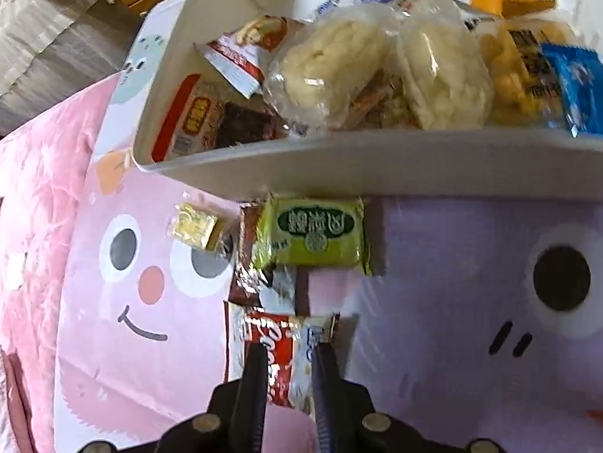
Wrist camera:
the green packet at column 316, row 232 distance to camera = 9 inches
the white bin distance to camera = 7 inches
the red-and-white cookie packet at column 280, row 343 distance to camera = 9 inches
the brown packet at column 243, row 258 distance to camera = 9 inches
the small yellow packet at column 196, row 225 distance to camera = 10 inches
est. length of the green packet at column 316, row 232 = 3 inches
